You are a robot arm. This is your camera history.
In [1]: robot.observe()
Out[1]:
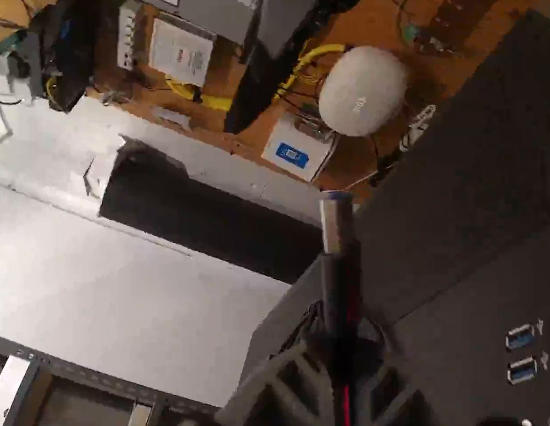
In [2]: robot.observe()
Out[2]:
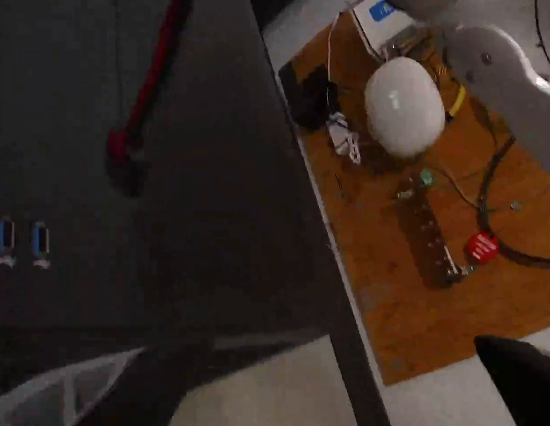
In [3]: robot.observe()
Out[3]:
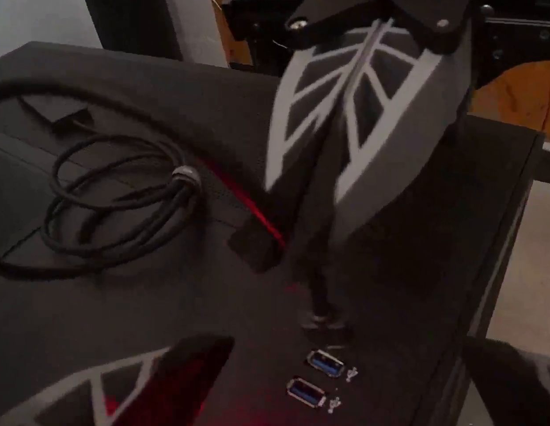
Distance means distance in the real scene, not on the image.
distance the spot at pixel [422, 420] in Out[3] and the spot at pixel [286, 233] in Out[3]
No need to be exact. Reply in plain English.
Going straight from the spot at pixel [422, 420] in Out[3] to the spot at pixel [286, 233] in Out[3] covers 0.1 m.
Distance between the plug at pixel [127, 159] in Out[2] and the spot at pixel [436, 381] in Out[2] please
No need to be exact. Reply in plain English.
Measured in 3D, the distance from the plug at pixel [127, 159] in Out[2] to the spot at pixel [436, 381] in Out[2] is 1.1 m.
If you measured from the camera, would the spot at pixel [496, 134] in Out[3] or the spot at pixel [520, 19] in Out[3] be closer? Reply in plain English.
In the depth comparison of the spot at pixel [496, 134] in Out[3] and the spot at pixel [520, 19] in Out[3], the closer one is the spot at pixel [520, 19] in Out[3].
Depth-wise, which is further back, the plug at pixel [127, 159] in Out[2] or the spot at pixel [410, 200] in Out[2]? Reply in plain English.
Of the plug at pixel [127, 159] in Out[2] and the spot at pixel [410, 200] in Out[2], the camera is farther from the spot at pixel [410, 200] in Out[2].
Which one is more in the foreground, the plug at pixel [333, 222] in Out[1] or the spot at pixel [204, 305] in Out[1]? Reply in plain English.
Between the plug at pixel [333, 222] in Out[1] and the spot at pixel [204, 305] in Out[1], the one closer to the camera is the plug at pixel [333, 222] in Out[1].
